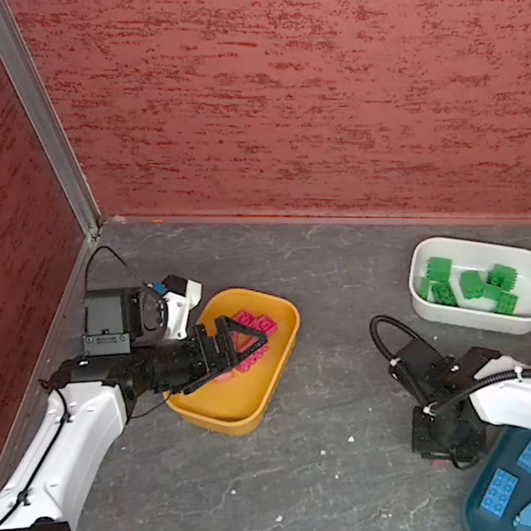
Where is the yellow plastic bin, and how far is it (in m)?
(251, 394), 1.002 m
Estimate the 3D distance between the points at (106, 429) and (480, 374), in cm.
38.9
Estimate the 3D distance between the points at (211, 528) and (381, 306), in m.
0.47
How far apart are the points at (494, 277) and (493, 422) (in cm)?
49.0
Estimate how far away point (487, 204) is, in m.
1.25
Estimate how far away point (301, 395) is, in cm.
99.3
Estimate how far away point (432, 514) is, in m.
0.87
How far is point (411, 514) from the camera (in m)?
0.86
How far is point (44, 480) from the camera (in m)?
0.47
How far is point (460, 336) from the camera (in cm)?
107.0
